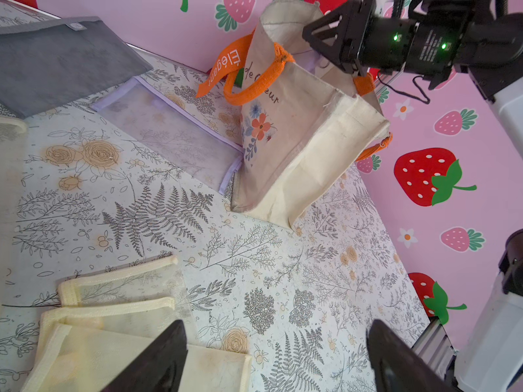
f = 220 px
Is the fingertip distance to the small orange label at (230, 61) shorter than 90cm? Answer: Yes.
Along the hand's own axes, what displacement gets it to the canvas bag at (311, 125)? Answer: 4.1cm right; 4.2cm up; 24.2cm forward.
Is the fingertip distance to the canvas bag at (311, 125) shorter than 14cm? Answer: No.
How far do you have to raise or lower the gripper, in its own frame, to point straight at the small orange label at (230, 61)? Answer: 12.1cm up.
